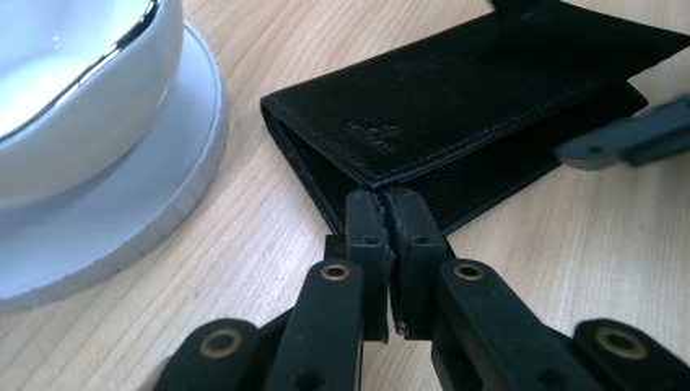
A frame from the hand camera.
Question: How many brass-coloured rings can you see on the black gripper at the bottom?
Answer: There are four brass-coloured rings.

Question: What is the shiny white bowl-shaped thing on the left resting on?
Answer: A round white base

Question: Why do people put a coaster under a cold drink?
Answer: It keeps moisture from the glass from marking the table.

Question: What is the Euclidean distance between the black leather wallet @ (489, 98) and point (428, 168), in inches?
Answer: approximately 2 in

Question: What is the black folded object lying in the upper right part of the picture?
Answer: It is a black leather wallet.

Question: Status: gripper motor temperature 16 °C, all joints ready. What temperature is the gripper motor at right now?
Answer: 16 °C

